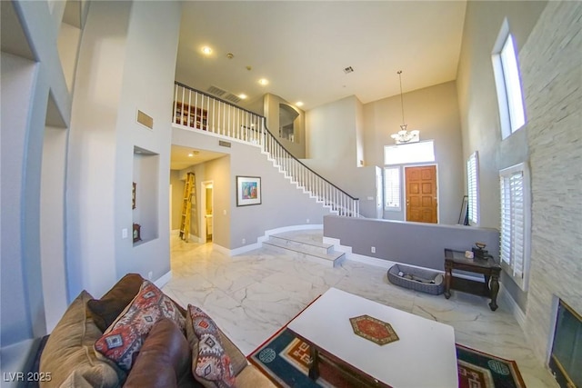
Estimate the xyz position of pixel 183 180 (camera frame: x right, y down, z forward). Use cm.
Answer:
(-365, -46, 658)

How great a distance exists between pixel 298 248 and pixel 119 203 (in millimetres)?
3391

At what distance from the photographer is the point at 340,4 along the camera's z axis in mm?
3797

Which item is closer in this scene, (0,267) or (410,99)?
(0,267)

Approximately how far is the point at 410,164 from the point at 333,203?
296 centimetres

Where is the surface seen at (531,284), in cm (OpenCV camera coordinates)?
(233, 88, 188)

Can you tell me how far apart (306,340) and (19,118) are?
233cm

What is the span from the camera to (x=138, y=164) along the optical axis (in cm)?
324

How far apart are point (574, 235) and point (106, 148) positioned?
4502 mm

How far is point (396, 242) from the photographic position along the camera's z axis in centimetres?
364

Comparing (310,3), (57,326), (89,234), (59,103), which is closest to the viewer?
(57,326)

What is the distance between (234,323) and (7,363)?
1665mm

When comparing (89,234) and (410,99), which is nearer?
(89,234)

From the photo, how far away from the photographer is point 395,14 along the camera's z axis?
13.0 feet

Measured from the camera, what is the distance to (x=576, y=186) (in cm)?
137

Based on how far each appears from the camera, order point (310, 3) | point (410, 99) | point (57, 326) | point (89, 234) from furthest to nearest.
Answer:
point (410, 99) > point (310, 3) > point (89, 234) > point (57, 326)

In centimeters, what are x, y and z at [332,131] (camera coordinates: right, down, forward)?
(158, -240, 742)

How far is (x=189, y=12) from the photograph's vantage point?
3.91m

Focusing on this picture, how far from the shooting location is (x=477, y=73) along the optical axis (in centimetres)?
352

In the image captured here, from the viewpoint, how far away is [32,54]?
118 cm

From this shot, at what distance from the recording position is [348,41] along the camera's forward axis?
184 inches

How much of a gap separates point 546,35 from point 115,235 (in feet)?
15.7

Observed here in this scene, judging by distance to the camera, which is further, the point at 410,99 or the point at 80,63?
the point at 410,99
